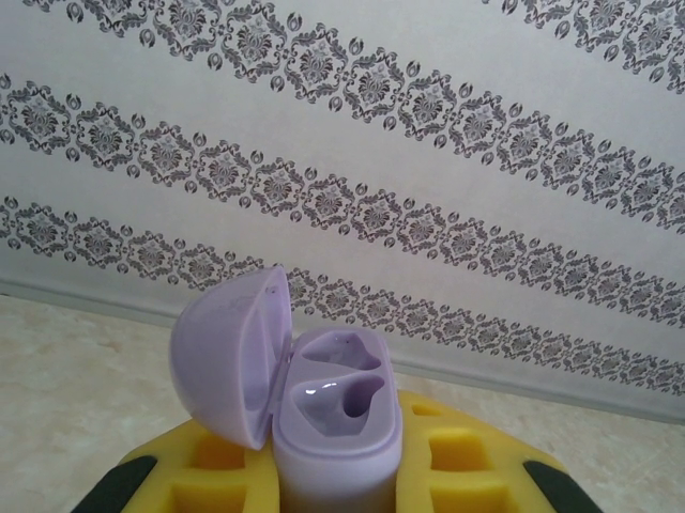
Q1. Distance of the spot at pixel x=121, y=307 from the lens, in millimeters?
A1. Looks like 527 millimeters.

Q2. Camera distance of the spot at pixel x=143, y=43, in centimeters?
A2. That's 37.8 centimeters.

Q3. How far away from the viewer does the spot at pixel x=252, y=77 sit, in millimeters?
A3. I'd say 401 millimeters.

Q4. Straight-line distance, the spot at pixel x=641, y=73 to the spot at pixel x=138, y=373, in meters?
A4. Around 0.612 meters, point to point.

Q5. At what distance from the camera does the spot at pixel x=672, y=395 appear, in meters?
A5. Estimated at 0.742 meters.

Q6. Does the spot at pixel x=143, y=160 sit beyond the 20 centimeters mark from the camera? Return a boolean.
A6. True

